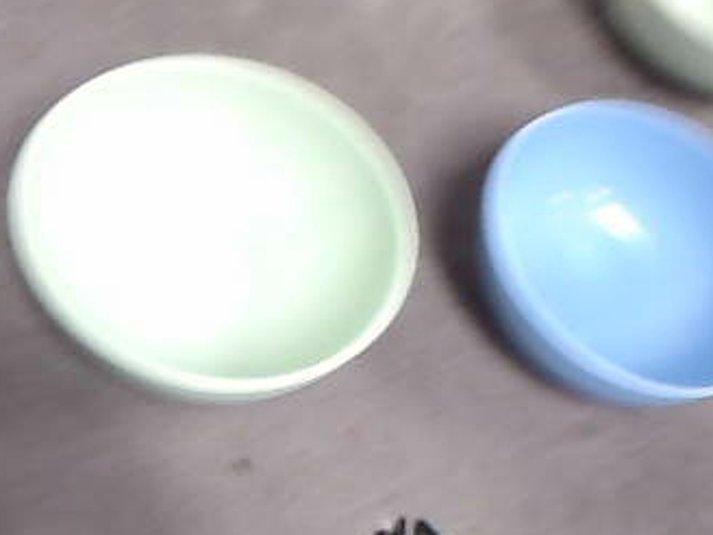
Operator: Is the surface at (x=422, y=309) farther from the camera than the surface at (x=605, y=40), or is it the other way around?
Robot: The surface at (x=605, y=40).
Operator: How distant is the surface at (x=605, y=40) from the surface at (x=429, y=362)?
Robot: Roughly 9.0 inches.
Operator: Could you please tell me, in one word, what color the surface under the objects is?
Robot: Gray
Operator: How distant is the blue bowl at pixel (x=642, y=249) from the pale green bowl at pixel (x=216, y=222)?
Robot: Roughly 7.6 inches.
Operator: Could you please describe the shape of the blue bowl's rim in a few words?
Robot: Round, like a circle
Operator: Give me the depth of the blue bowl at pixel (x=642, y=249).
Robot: Roughly 17.6 inches.
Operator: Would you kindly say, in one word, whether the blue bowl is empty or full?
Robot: Empty
